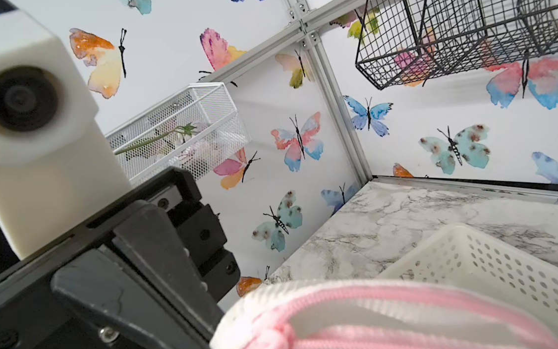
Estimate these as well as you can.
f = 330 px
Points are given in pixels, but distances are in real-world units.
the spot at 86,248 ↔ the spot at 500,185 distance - 72.2 centimetres
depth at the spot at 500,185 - 63.9 centimetres
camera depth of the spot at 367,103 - 78.5 centimetres
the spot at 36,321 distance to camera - 11.6 centimetres
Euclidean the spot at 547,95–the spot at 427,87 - 19.4 centimetres
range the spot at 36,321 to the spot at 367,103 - 75.7 centimetres
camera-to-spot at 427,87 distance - 65.1 centimetres
